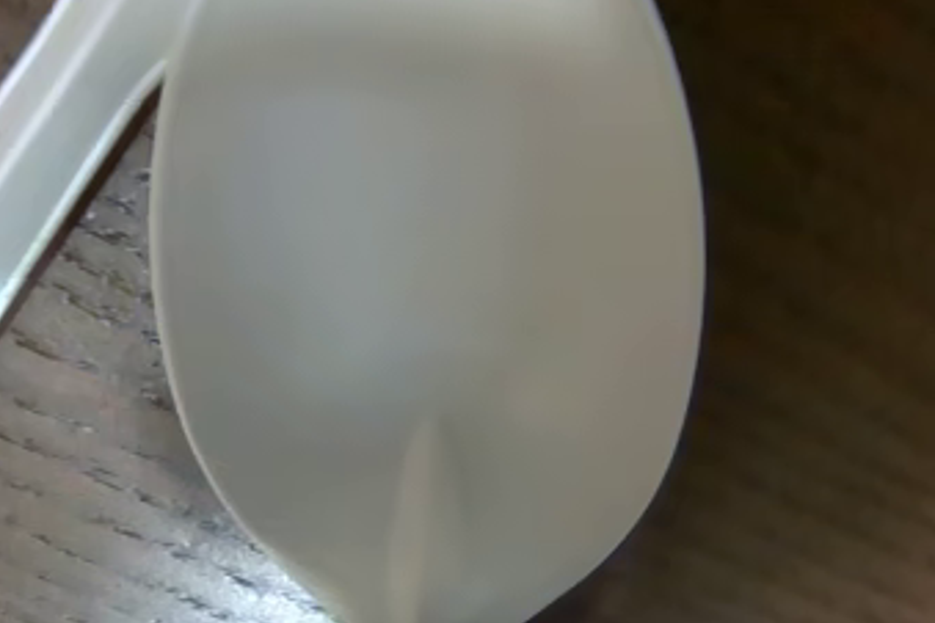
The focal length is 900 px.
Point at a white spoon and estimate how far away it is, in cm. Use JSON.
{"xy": [426, 175], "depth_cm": 6.2}
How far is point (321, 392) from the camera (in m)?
0.069
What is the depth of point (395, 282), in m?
0.065
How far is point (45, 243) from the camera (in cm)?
6.9
